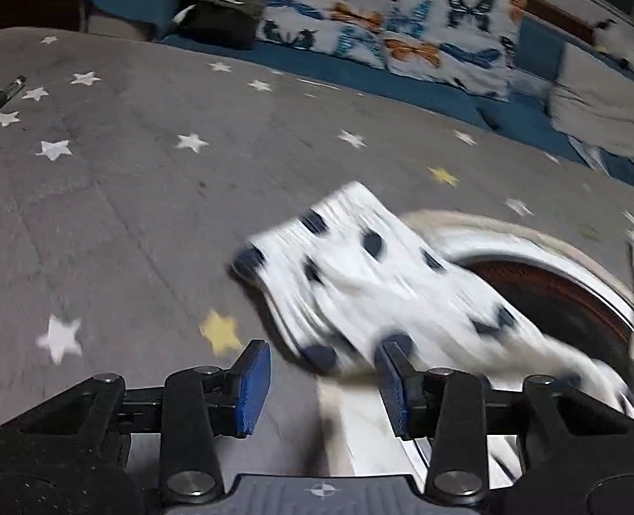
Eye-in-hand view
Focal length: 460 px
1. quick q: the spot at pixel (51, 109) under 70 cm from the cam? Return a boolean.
True
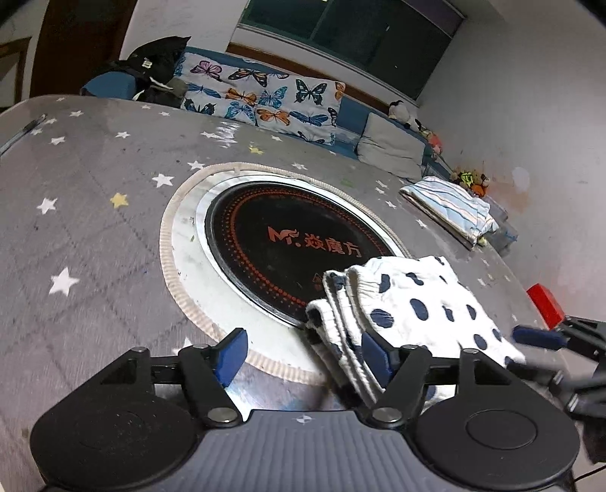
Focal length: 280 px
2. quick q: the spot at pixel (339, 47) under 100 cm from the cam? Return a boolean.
False
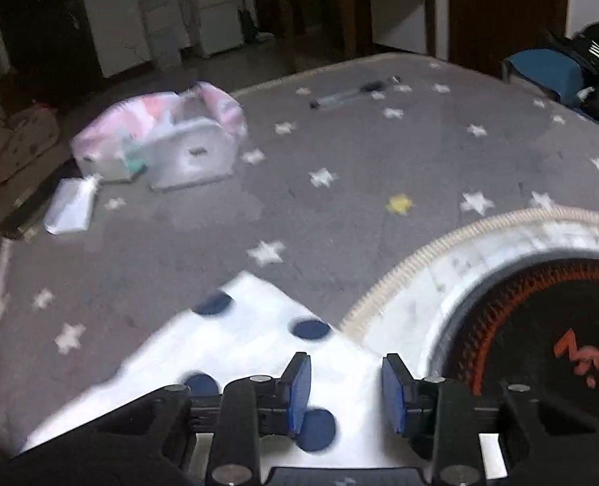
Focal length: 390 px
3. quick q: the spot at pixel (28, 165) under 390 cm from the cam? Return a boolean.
True
